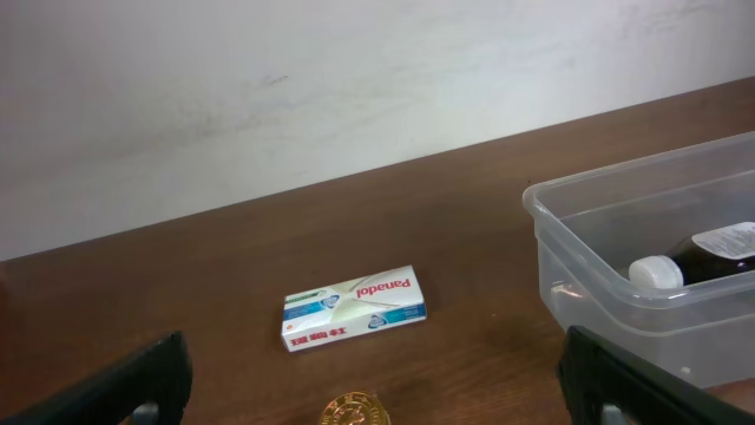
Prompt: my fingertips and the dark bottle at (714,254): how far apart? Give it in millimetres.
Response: 308 mm

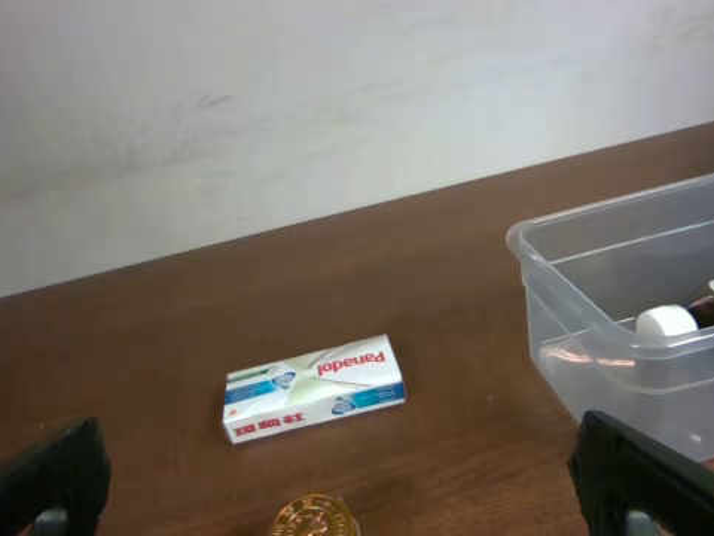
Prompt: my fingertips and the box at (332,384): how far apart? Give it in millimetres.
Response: 235 mm

